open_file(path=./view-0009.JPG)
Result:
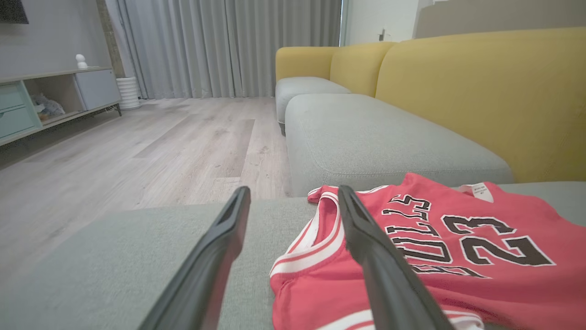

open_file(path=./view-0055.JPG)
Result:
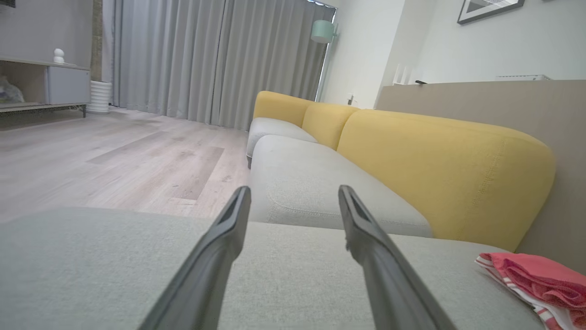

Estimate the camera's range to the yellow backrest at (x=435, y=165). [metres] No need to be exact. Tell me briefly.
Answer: It's 0.80m away.
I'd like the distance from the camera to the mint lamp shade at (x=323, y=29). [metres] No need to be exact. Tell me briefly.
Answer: It's roughly 2.81m from the lens.
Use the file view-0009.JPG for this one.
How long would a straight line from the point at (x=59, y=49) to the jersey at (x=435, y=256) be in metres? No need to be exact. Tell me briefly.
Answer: It's about 3.11m.
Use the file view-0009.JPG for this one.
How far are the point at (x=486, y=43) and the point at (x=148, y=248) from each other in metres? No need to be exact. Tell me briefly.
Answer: About 1.08m.
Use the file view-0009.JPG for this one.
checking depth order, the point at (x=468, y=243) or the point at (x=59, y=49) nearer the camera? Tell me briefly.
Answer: The point at (x=468, y=243), it seems.
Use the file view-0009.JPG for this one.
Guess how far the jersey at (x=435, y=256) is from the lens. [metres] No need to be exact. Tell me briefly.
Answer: Close to 0.23m.
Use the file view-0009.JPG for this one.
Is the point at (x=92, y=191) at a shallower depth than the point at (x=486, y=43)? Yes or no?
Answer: no
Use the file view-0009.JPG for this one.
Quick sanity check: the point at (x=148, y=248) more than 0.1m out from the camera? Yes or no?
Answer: yes
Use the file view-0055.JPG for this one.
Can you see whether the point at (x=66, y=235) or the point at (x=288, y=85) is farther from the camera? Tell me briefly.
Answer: The point at (x=288, y=85) sits farther back.
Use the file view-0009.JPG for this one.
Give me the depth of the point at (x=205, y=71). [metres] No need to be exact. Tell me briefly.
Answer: I'd estimate 3.18m.
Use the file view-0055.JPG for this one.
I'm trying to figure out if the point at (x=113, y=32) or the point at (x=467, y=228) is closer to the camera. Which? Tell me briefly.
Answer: Looks like the point at (x=467, y=228).
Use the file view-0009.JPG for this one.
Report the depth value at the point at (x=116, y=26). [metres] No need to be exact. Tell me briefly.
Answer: Close to 2.78m.
